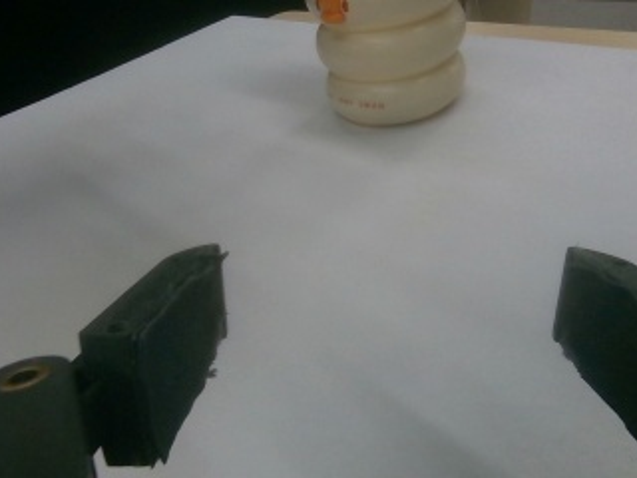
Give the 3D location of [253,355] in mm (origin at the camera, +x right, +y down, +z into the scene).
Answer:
(-27, 50, 187)

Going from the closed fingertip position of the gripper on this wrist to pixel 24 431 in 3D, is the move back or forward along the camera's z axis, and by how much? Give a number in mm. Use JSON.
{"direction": "back", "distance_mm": 60}

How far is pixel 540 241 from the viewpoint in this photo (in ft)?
0.65

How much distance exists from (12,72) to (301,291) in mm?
586

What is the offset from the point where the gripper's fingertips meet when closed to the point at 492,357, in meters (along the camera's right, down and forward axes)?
(0.050, 0.039, 0.051)

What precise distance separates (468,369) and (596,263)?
0.297 feet

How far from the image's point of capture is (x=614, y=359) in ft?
0.25

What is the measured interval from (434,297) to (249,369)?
0.09 m

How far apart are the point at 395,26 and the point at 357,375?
204mm

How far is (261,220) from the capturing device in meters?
0.26

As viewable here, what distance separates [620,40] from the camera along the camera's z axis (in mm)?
381

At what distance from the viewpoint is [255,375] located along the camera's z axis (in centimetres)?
18.0

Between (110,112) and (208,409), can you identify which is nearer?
(208,409)

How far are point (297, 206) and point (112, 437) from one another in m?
0.20

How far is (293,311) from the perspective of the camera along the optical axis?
0.657 ft

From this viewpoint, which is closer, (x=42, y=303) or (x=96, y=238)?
(x=42, y=303)

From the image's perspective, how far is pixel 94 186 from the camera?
324 millimetres

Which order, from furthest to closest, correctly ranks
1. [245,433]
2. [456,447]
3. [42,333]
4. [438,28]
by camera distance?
1. [438,28]
2. [42,333]
3. [245,433]
4. [456,447]

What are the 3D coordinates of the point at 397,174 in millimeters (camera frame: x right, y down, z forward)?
(48, -40, 262)

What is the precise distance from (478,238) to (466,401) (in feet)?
0.28

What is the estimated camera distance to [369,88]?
285 millimetres

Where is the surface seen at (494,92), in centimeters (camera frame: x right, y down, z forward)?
(13.1, -10.8, 31.1)

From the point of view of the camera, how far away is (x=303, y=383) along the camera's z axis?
0.17 metres

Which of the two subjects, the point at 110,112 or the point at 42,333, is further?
the point at 110,112

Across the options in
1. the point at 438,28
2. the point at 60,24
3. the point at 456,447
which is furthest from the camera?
the point at 60,24

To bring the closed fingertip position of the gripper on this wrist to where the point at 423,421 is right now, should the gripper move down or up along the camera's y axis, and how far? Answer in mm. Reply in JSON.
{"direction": "down", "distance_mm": 58}

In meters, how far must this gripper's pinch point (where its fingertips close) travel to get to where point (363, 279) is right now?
0.10
